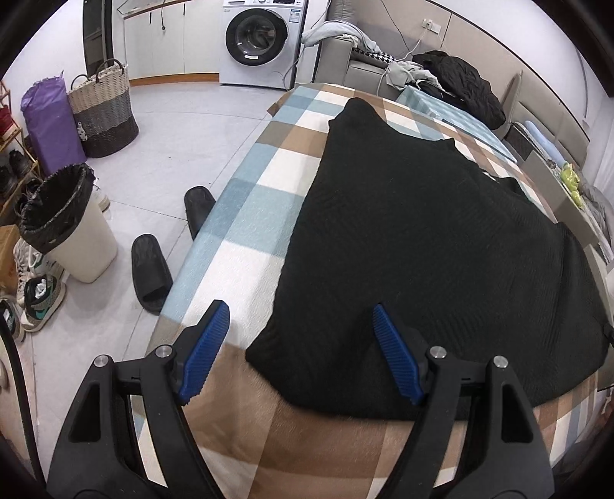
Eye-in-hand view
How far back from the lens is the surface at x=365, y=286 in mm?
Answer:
150 mm.
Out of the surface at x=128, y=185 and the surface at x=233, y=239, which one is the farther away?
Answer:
The surface at x=128, y=185.
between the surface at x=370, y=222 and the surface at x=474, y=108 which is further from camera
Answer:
The surface at x=474, y=108.
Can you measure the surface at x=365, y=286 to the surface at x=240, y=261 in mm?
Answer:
86 mm.
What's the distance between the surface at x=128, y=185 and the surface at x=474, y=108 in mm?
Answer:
2163 mm.
